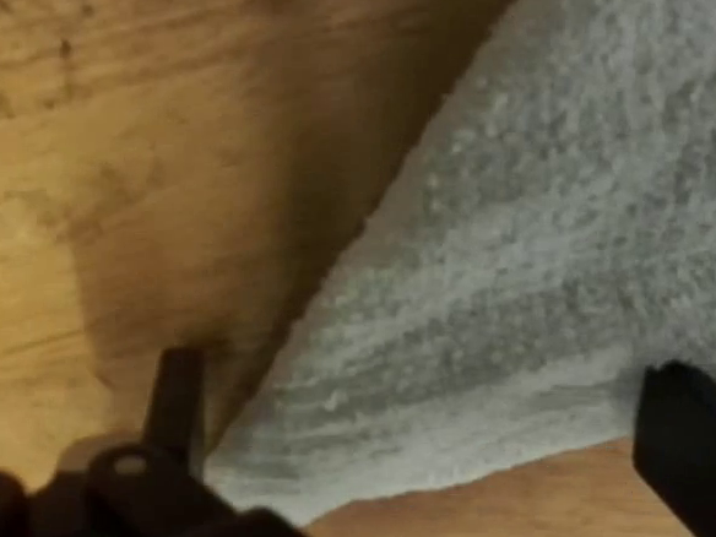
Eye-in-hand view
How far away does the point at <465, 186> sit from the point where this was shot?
133 millimeters
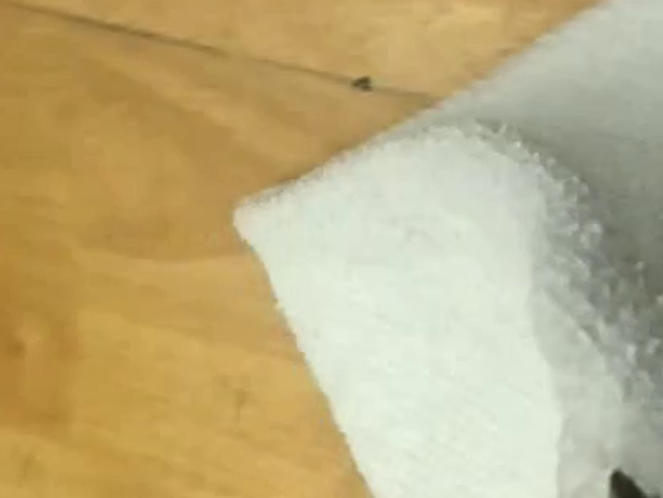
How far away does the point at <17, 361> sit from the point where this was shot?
464 millimeters
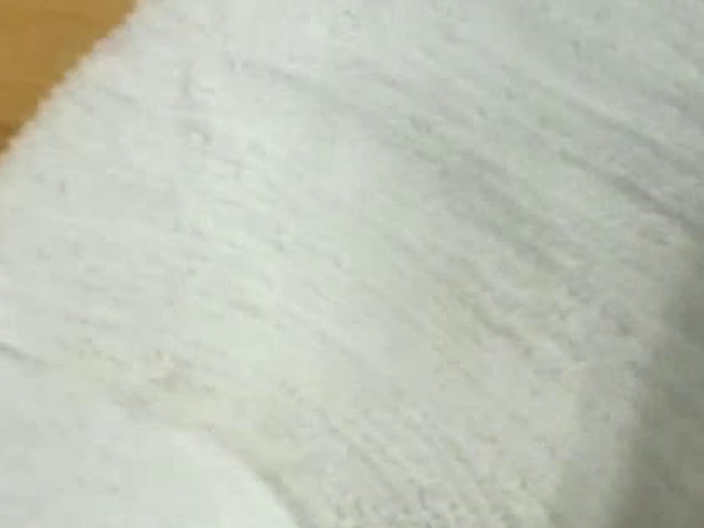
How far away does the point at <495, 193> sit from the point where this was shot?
244 millimeters
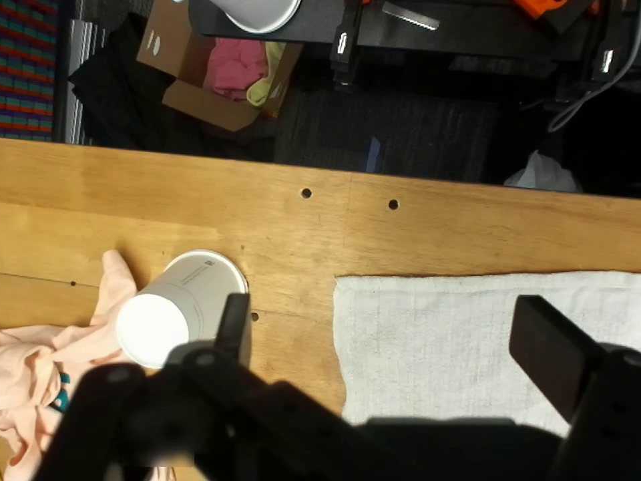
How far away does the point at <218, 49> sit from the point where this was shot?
1158 millimeters
